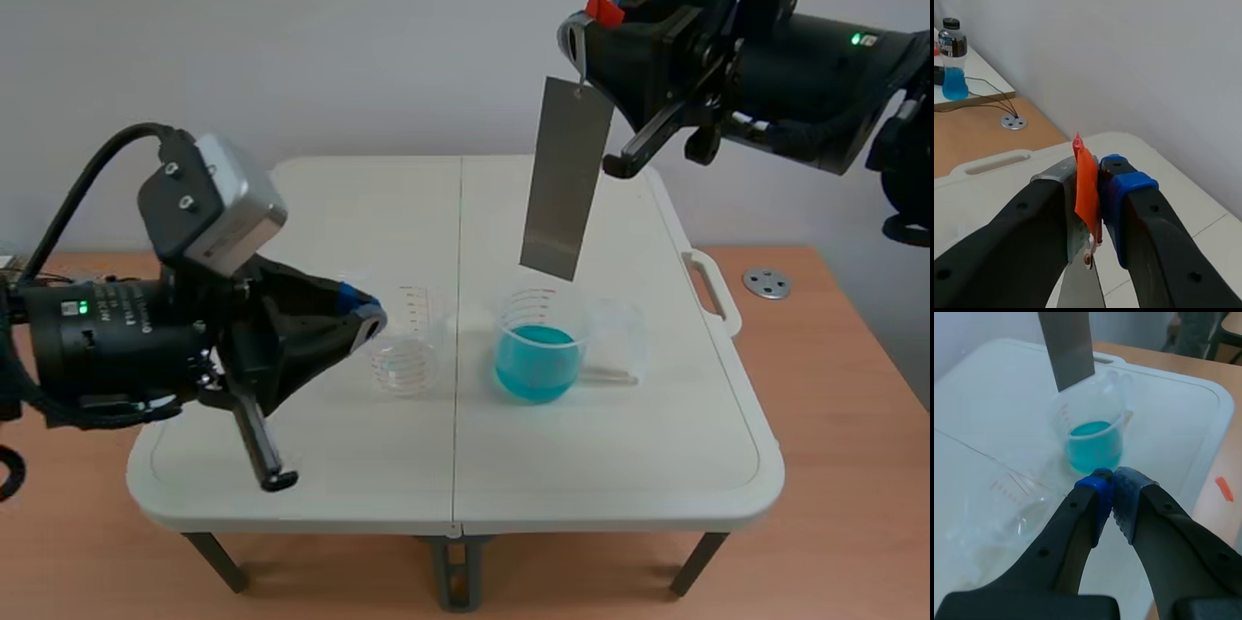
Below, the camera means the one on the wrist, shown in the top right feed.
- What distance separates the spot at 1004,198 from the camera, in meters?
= 0.508
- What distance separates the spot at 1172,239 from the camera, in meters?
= 0.075
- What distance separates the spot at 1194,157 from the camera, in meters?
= 0.670
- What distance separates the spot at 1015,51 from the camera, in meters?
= 1.099
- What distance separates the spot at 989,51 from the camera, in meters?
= 1.241
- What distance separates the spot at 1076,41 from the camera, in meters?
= 0.855
